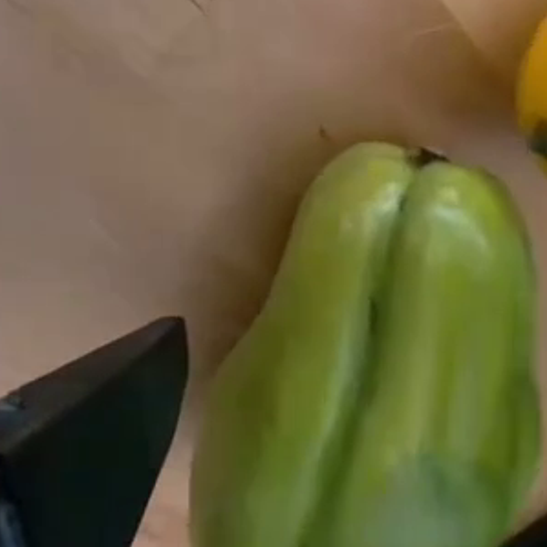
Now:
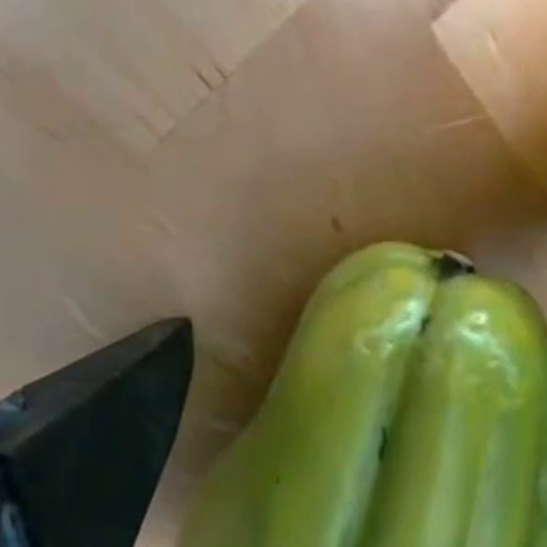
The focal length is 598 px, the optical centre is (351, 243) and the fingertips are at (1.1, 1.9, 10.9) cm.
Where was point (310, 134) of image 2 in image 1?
[293, 48]
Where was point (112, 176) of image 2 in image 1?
[118, 97]
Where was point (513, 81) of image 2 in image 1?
out of view
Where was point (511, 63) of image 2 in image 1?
out of view
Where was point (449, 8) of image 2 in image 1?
out of view
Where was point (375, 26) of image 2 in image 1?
out of view
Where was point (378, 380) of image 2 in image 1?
[365, 255]
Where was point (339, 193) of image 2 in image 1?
[324, 103]
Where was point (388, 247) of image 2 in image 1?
[369, 145]
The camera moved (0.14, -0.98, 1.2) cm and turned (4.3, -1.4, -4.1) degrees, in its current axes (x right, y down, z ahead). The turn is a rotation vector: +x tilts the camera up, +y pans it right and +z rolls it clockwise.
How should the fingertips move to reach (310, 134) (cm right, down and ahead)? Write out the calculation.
In image 1: (293, 48)
Lens distortion: small
Without the rotation = (293, 48) rotated by (-4.3, 1.4, 4.1) degrees = (321, 94)
Disparity in y = 94 - 134 = -40 px
Pixels from centre = 94 - 243 = -149 px
Depth = (focal length × move down - pixels from centre × move ahead) / disparity = (598 × (-0.98) - (-149) × 1.2) / (-40) = (-586.04 - (-178.8)) / (-40) = -407.24 / (-40) = 10.2 cm
Right of the camera = (x - centre x) × depth / focal length = (310 - 351) × 10.2 / 598 = -0.7 cm
Down from the camera = (y - centre y) × depth / focal length = (134 - 243) × 10.2 / 598 = -1.9 cm
Offset = (right, down, depth) - fingertips = (-0.7, -1.9, 10.2) - (1.1, 1.9, 10.9) = (-1.8, -3.8, -0.7) cm
Is that point where the fingertips would close? no
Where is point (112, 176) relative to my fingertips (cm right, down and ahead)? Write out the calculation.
In image 1: (118, 97)
Lens distortion: small
Without the rotation = (118, 97) rotated by (-4.3, 1.4, 4.1) degrees = (147, 130)
Disparity in y = 130 - 176 = -46 px
Pixels from centre = 130 - 243 = -113 px
Depth = (focal length × move down - pixels from centre × move ahead) / disparity = (598 × (-0.98) - (-113) × 1.2) / (-46) = (-586.04 - (-135.6)) / (-46) = -450.44 / (-46) = 9.8 cm
Right of the camera = (x - centre x) × depth / focal length = (112 - 351) × 9.8 / 598 = -3.9 cm
Down from the camera = (y - centre y) × depth / focal length = (176 - 243) × 9.8 / 598 = -1.1 cm
Offset = (right, down, depth) - fingertips = (-3.9, -1.1, 9.8) - (1.1, 1.9, 10.9) = (-5.0, -3.0, -1.1) cm
Is that point where the fingertips would close? no
